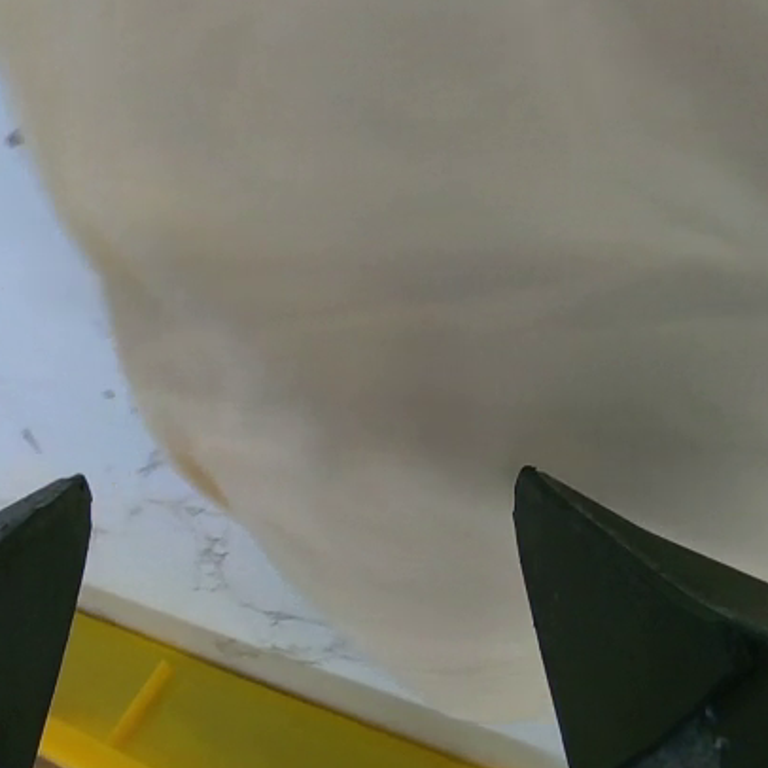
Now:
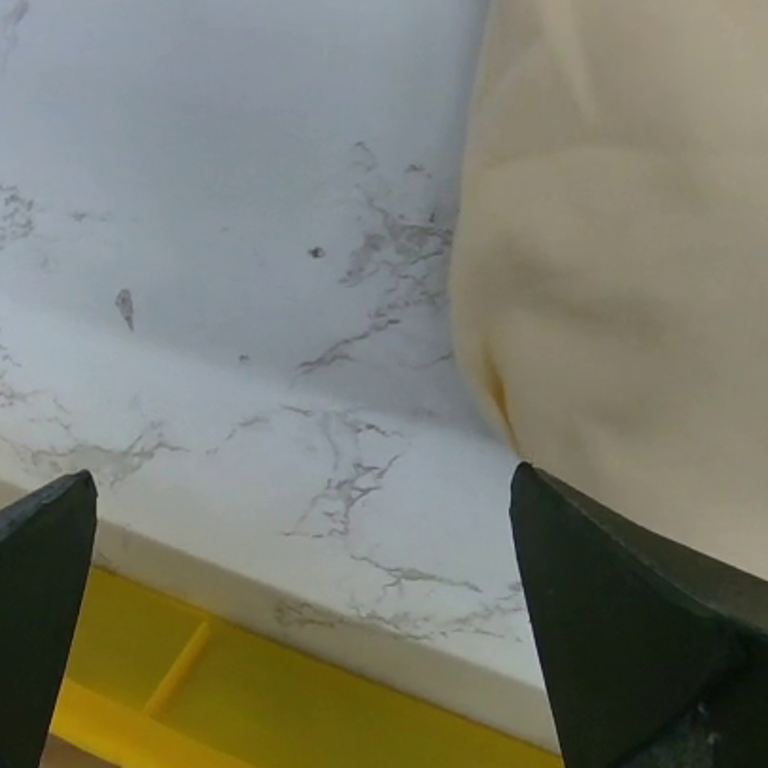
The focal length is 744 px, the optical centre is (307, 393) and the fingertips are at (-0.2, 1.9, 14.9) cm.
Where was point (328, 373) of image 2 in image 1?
[157, 475]
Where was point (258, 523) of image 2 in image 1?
[173, 581]
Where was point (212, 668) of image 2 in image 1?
[172, 698]
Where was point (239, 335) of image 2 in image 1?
[99, 453]
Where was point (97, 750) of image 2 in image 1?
out of view
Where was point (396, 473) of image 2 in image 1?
[232, 542]
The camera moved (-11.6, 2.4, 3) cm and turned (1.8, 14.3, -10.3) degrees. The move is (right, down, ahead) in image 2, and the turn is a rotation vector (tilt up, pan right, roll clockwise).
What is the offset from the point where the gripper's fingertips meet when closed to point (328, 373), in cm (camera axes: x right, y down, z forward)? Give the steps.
Match in image 1: (157, 475)
Lens distortion: small
Without the rotation = (157, 475) rotated by (-1.8, -14.3, 10.3) degrees = (-67, 459)
Shift in x = -67 - 328 = -395 px
Pixels from centre = -67 - 307 = -374 px
Depth = (focal length * move right - pixels from centre * move ahead) / shift = (744 * (-11.6) - (-374) * 3) / (-395) = (-8630.4 - (-1122)) / (-395) = -7508.4 / (-395) = 19.0 cm
Right of the camera = (x - centre x) * depth / focal length = (328 - 307) * 19.0 / 744 = 0.5 cm
Down from the camera = (y - centre y) * depth / focal length = (373 - 393) * 19.0 / 744 = -0.5 cm
From the fingertips = (right, down, depth) - fingertips = (0.5, -0.5, 19.0) - (-0.2, 1.9, 14.9) = (0.7, -2.4, 4.1) cm
Between the fingers? no
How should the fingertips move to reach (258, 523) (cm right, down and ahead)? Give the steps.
Match in image 1: (173, 581)
Lens distortion: small
Without the rotation = (173, 581) rotated by (-1.8, -14.3, 10.3) degrees = (-72, 576)
Shift in x = -72 - 258 = -330 px
Pixels from centre = -72 - 307 = -379 px
Depth = (focal length * move right - pixels from centre * move ahead) / shift = (744 * (-11.6) - (-379) * 3) / (-330) = (-8630.4 - (-1137)) / (-330) = -7493.4 / (-330) = 22.7 cm
Right of the camera = (x - centre x) * depth / focal length = (258 - 307) * 22.7 / 744 = -1.5 cm
Down from the camera = (y - centre y) * depth / focal length = (523 - 393) * 22.7 / 744 = 4.0 cm
From the fingertips = (right, down, depth) - fingertips = (-1.5, 4.0, 22.7) - (-0.2, 1.9, 14.9) = (-1.3, 2.1, 7.8) cm
Between the fingers? no
